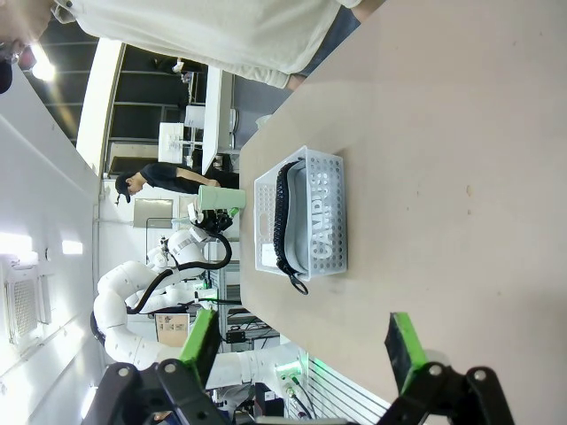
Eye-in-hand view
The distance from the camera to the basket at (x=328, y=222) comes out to 0.5 metres.
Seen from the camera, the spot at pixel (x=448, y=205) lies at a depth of 0.3 metres.
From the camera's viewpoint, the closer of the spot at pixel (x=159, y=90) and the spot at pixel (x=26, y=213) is the spot at pixel (x=26, y=213).
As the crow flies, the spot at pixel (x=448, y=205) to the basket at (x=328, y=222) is 0.2 metres.
